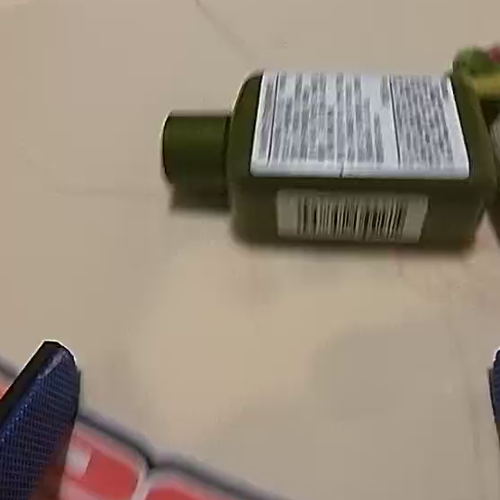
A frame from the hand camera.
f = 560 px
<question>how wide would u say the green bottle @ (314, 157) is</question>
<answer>Roughly 1.7 inches</answer>
